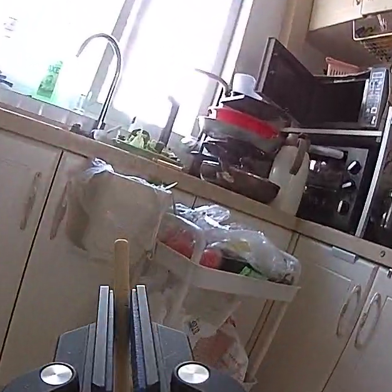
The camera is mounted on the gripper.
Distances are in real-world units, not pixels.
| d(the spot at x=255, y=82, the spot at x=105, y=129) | 64 cm |
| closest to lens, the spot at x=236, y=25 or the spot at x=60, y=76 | The spot at x=60, y=76 |
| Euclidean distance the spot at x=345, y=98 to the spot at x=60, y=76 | 120 cm |
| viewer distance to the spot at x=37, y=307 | 92 cm |
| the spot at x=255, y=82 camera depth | 152 cm |
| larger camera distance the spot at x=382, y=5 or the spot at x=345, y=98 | The spot at x=345, y=98 |
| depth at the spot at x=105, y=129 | 147 cm |
